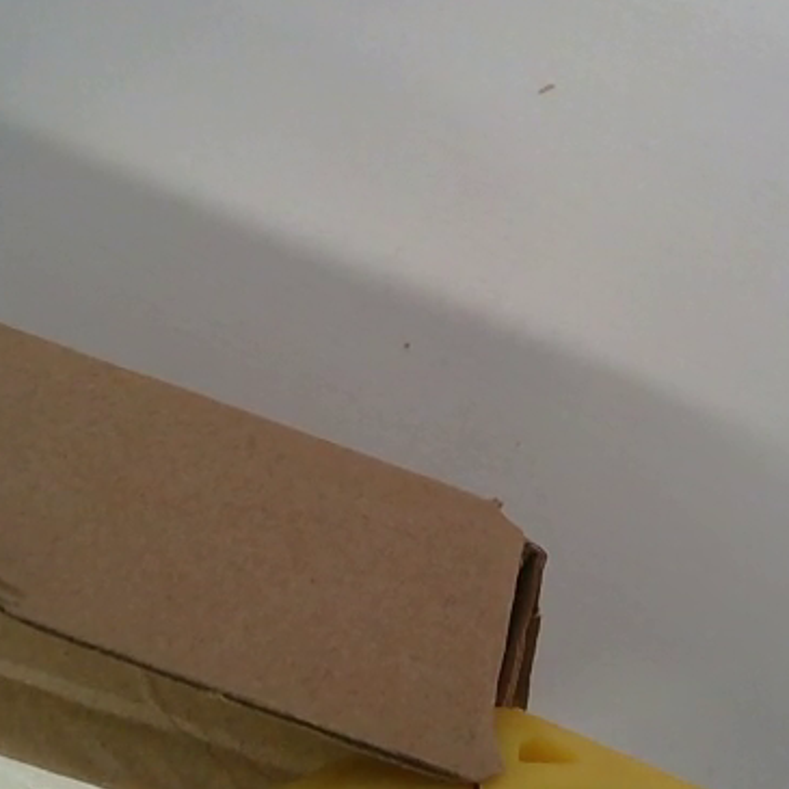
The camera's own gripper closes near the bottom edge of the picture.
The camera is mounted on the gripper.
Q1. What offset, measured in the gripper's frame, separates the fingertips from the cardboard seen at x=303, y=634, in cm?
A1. Left by 1.6 centimetres, up by 1.9 centimetres and back by 0.3 centimetres

